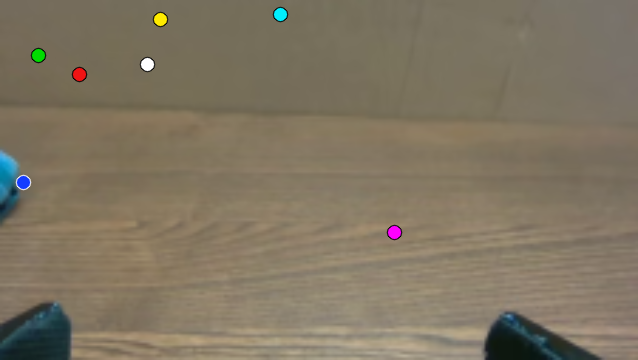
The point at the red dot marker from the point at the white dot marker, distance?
9.1 centimeters
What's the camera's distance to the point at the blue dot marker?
41.1 centimeters
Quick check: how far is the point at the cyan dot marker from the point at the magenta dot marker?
31.3 centimeters
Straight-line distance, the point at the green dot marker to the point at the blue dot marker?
21.2 centimeters
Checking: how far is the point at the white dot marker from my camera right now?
55.7 centimeters
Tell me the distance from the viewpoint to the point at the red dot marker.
55.1 centimeters
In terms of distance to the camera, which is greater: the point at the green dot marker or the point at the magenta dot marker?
The point at the green dot marker
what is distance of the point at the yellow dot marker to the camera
52.9 centimeters
